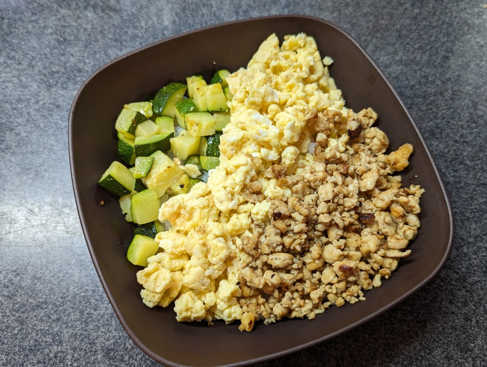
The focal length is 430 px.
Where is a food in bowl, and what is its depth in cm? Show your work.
Position in the image: (266, 196)
Edge pixels: (134, 237), (412, 150)
Size in pixels = √((412 - 134)² + (237 - 150)²) = 291 px
Actual size ≈ 14.5 cm
Depth = focal length × actual size / size in pixels = 430 × 14.5 / 291 = 21.4 cm
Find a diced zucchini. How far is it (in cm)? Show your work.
Position in the image: (162, 173)
Edge pixels: (155, 191), (168, 156)
Size in pixels = √((168 - 155)² + (191 - 156)²) = 37 px
Actual size ≈ 1.9 cm
Depth = focal length × actual size / size in pixels = 430 × 1.9 / 37 = 22.1 cm
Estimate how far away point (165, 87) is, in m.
0.24
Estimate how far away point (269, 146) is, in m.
0.22
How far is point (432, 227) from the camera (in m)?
0.21
